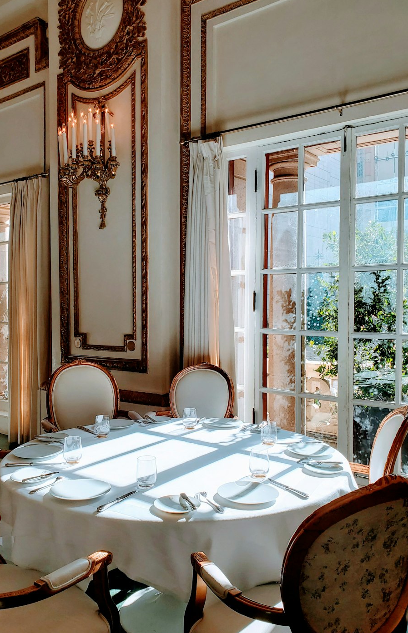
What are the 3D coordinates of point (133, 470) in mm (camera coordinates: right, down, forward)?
(-231, 507, 1532)

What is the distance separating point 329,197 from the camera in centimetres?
255

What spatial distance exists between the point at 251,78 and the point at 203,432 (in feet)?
6.70

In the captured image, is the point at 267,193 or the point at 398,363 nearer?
the point at 398,363

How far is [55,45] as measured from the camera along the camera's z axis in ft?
11.2

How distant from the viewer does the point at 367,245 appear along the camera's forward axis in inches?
96.0

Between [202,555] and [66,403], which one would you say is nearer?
[202,555]

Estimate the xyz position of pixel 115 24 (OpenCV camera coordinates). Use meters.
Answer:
(-0.59, -1.94, 3.13)

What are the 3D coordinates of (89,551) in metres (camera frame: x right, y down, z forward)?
(-0.31, 0.63, 1.25)

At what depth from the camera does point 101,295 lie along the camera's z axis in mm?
3230

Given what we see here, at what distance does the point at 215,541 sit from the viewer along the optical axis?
3.95ft

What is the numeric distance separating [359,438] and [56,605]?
1.74m

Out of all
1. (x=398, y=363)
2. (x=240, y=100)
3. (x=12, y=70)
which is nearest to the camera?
(x=398, y=363)

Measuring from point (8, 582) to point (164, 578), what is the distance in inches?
17.7

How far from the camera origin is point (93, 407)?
8.21 feet

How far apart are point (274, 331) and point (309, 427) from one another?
58 centimetres

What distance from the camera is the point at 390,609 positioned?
969mm

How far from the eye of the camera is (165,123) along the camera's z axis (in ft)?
9.58

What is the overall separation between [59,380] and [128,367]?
0.67 m

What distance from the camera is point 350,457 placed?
2.47m

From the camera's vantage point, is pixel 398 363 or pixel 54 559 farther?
pixel 398 363

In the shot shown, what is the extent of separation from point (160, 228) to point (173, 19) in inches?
51.8

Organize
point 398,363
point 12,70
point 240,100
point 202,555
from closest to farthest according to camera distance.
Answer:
point 202,555 → point 398,363 → point 240,100 → point 12,70
